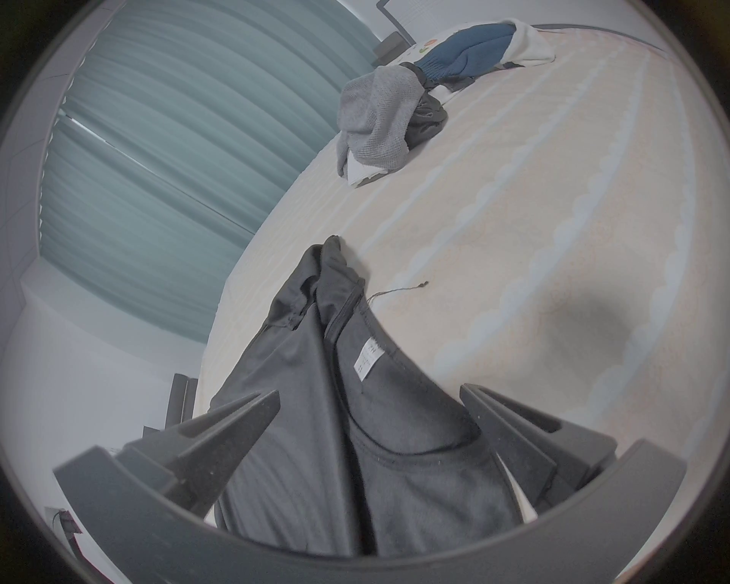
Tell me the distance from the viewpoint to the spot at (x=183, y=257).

50.7 inches

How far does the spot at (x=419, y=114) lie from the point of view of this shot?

8.3 inches

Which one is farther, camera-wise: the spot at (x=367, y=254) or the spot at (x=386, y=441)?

the spot at (x=367, y=254)

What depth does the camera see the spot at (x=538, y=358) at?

3.1 inches

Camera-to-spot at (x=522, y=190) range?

4.6 inches

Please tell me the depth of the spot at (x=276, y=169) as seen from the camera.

45.6 inches

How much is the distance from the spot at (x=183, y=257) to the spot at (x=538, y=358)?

80.7 inches

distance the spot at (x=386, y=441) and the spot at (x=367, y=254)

6.9 inches

